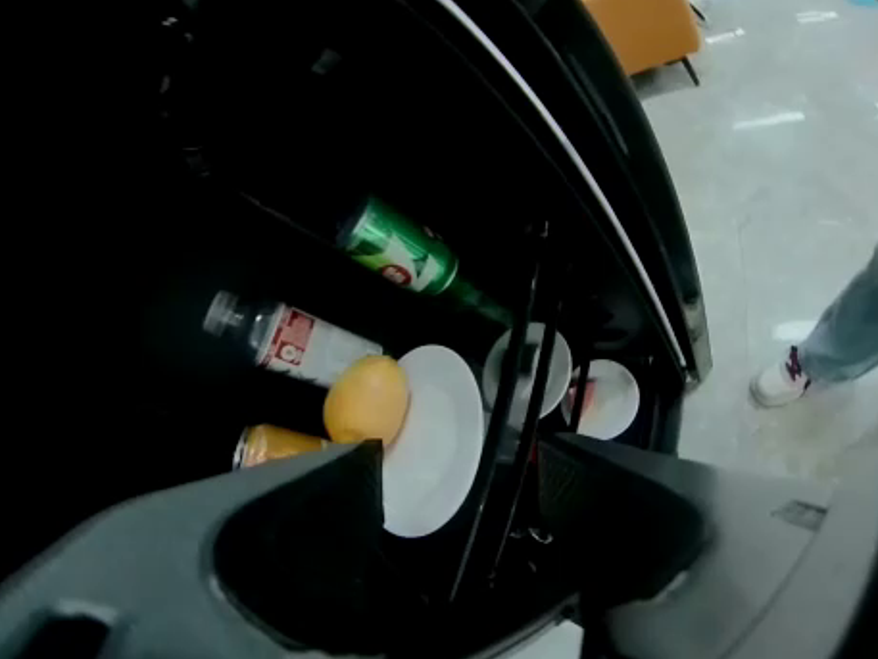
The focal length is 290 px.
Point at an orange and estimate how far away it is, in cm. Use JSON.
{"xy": [365, 400], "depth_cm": 21.0}
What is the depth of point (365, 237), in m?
0.234
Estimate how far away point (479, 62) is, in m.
0.130
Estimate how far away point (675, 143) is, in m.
0.836
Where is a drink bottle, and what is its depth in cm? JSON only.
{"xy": [291, 339], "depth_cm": 23.6}
